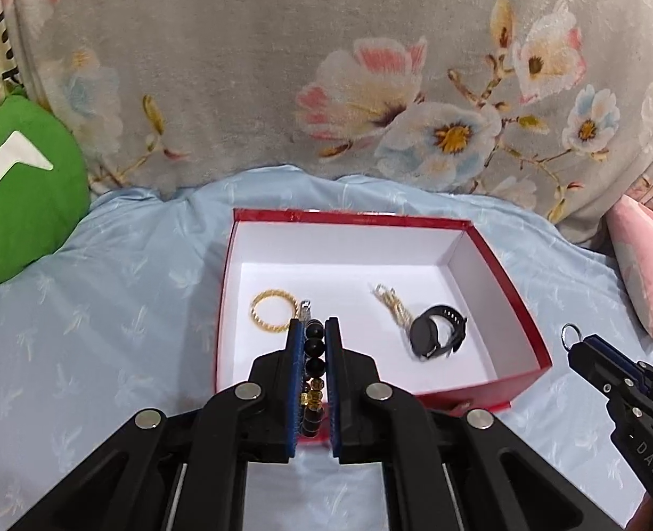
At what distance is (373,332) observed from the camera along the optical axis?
0.391m

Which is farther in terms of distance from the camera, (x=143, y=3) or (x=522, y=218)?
(x=522, y=218)

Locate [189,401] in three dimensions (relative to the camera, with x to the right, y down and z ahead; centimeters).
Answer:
(-13.6, 14.0, 29.1)

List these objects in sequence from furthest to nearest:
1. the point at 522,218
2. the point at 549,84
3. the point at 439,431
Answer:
the point at 522,218, the point at 549,84, the point at 439,431

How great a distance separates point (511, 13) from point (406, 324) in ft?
1.516

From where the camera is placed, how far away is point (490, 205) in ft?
1.915

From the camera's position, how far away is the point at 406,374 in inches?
13.91

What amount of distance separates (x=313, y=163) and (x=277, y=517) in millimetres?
489

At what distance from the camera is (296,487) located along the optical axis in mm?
247

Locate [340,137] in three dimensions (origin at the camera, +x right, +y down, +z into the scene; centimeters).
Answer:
(2.3, -19.7, 47.8)

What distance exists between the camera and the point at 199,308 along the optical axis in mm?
376

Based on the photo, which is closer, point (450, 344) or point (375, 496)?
point (375, 496)

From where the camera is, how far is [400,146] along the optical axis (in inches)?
19.80

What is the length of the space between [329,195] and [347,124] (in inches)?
4.41

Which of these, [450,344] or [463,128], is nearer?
[450,344]

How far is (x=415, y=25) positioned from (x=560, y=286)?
51.1 cm

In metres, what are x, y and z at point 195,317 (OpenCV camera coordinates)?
(-0.156, 0.064, 0.367)

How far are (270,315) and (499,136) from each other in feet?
1.554

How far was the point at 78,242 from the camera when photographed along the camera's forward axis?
41.2 centimetres

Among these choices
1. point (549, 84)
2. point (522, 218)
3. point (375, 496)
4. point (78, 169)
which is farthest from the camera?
point (522, 218)

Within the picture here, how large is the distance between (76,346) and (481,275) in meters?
0.525

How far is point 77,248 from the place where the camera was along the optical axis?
402 mm

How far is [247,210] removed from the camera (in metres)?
0.385
